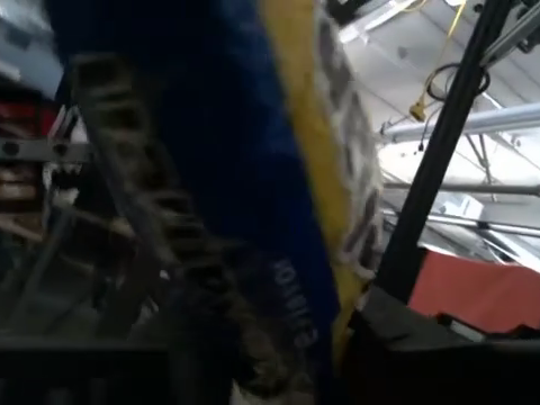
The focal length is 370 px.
Along the camera's viewing axis, the spot at (285, 245) is 6.0 cm out.
The distance from the camera to the spot at (403, 168) is 444.5 cm.
In this photo, of the spot at (423, 180) and the spot at (401, 172), the more distant one is the spot at (401, 172).
